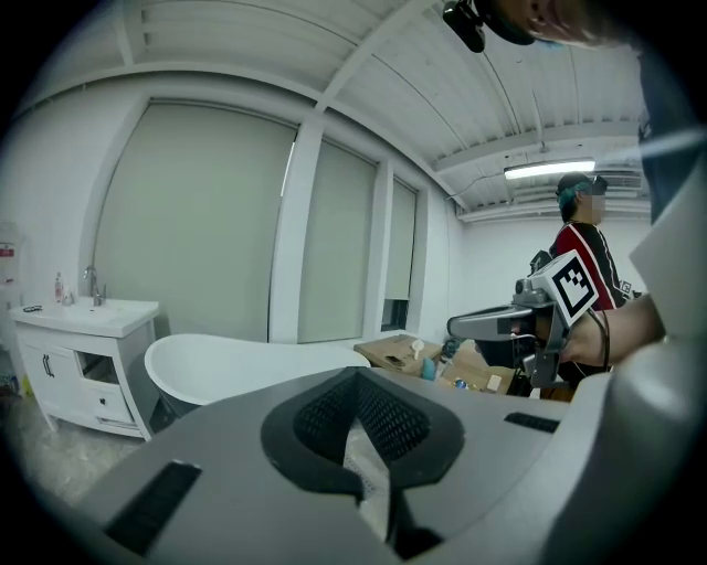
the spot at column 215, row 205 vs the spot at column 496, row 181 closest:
The spot at column 215, row 205
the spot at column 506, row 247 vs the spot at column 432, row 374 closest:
The spot at column 432, row 374
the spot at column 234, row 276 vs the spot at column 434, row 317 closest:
The spot at column 234, row 276
